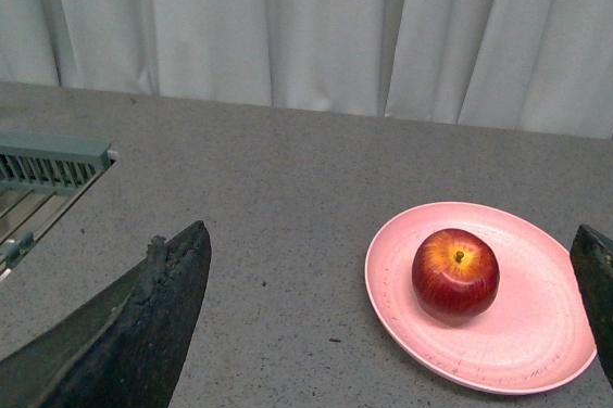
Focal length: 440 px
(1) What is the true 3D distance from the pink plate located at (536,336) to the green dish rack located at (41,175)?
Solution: 701 mm
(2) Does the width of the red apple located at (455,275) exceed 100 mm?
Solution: no
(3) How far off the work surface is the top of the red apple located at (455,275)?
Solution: 79 mm
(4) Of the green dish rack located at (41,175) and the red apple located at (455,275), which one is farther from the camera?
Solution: the green dish rack
